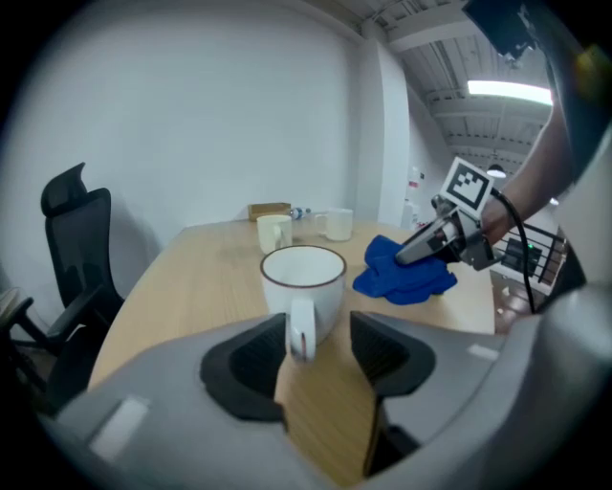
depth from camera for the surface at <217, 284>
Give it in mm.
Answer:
about 232 mm
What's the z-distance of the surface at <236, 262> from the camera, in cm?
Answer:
about 31.3 cm
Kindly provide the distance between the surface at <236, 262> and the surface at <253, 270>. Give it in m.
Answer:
about 0.061 m
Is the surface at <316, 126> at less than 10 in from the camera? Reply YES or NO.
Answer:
NO
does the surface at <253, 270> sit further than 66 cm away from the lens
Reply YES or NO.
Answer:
NO
